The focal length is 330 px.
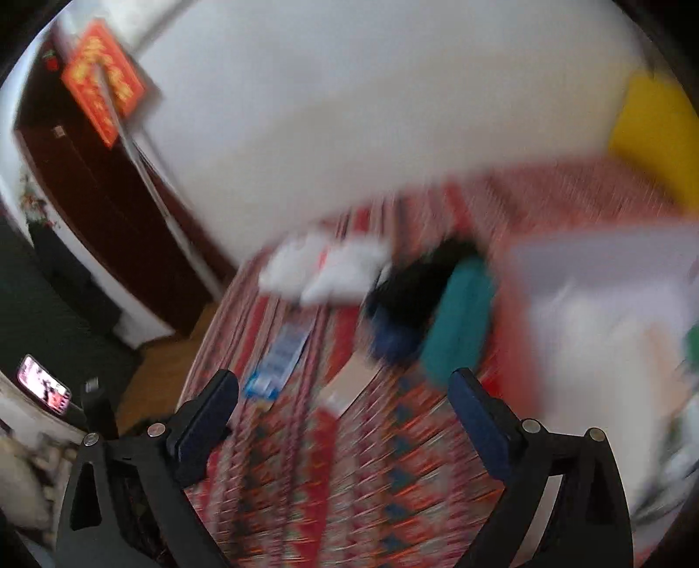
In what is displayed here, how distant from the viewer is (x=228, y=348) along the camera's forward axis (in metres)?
0.570

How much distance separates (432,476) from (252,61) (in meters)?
0.794

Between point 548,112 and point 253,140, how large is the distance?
0.692 m

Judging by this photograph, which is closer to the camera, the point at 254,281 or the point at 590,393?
the point at 590,393

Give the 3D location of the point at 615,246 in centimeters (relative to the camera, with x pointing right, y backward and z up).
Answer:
(28.2, -26.1, 6.4)

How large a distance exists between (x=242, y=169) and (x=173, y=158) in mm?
215

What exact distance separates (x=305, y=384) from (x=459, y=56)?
680 millimetres

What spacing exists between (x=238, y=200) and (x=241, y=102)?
0.275 meters

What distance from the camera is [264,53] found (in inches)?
19.65

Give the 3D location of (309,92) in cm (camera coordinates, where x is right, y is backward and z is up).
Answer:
(-10.4, -57.0, 45.6)

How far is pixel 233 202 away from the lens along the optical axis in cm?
79.0

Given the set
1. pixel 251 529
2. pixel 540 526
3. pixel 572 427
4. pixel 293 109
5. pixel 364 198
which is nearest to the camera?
pixel 540 526

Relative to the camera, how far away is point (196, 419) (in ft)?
0.237

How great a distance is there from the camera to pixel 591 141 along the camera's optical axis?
0.542m

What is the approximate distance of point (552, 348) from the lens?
0.962ft

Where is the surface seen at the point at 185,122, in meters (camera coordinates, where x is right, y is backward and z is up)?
(-0.432, -0.612, 0.457)

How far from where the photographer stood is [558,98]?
495 mm

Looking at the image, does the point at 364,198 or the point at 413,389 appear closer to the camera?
the point at 413,389

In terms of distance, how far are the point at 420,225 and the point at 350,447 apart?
39.5cm

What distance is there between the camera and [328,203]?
77.6 centimetres

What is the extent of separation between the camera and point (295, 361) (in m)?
0.464

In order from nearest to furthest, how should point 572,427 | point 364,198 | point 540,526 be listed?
1. point 540,526
2. point 572,427
3. point 364,198

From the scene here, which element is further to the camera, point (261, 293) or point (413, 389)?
point (261, 293)
